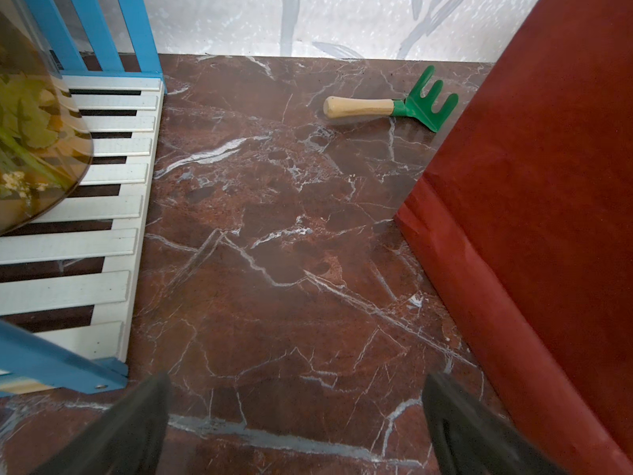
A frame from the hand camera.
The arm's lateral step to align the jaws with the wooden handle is 4.8 centimetres right.
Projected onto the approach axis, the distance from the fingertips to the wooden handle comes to 26.6 centimetres.
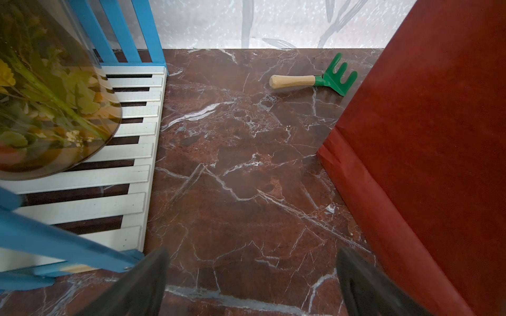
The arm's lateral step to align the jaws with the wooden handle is 4.6 centimetres right.
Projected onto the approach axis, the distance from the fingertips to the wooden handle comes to 26.7 centimetres.
